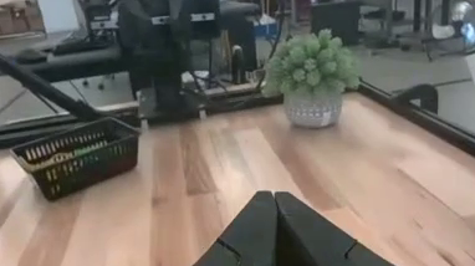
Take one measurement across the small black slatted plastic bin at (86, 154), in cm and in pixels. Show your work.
Real size ≈ 14.0 cm
Edge pixels: (30, 175), (136, 139)
Apparent size = √((136 - 30)² + (175 - 139)²) = 112 px
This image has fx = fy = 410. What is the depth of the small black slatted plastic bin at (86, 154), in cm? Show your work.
Distance from the camera = focal length × real size / apparent size = 410 × 14.0 / 112 = 51.2 cm
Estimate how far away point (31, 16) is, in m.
3.654
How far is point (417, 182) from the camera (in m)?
0.464
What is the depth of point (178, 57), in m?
0.722
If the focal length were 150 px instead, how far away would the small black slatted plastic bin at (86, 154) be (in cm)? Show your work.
Distance from the camera = focal length × real size / apparent size = 150 × 14.0 / 112 = 18.8 cm
